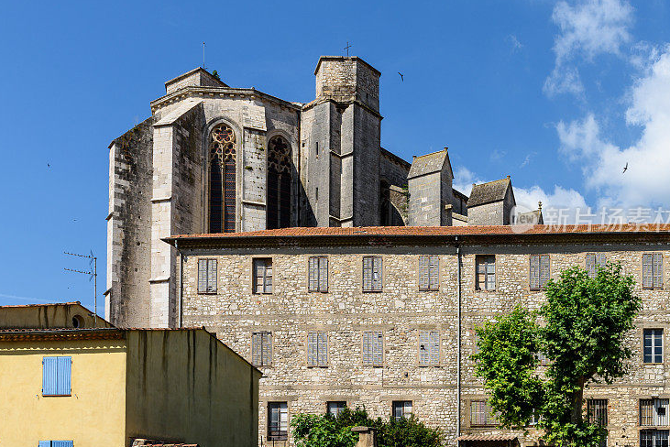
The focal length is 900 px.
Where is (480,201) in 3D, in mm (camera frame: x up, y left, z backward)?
(1172, -7600, -47058)

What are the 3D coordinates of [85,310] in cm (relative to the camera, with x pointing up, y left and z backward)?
(-294, 838, -3051)

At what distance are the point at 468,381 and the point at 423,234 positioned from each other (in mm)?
5829

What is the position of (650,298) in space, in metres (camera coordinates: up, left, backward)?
(-2.84, -11.99, -34.24)

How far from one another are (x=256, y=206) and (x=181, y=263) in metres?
8.83

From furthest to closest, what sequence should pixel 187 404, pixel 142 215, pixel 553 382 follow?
1. pixel 142 215
2. pixel 553 382
3. pixel 187 404

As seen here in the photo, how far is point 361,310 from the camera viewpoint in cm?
3491

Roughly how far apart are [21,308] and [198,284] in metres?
8.73

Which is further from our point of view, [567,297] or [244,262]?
[244,262]

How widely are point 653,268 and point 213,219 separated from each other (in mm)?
20660

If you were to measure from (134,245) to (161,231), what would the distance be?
1.65 metres

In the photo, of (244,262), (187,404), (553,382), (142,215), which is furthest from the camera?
(142,215)

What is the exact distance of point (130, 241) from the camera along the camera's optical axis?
41627 millimetres

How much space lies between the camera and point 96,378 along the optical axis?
72.8 feet

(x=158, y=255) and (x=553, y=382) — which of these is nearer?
(x=553, y=382)

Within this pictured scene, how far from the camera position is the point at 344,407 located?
3428cm

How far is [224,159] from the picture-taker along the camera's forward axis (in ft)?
147

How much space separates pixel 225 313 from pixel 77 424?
13455 mm

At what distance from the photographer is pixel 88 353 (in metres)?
22.4

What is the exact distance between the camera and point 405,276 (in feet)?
115

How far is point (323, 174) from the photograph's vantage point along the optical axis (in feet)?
146

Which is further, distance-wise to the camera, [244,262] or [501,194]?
[501,194]

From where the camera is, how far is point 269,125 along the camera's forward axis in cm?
4596
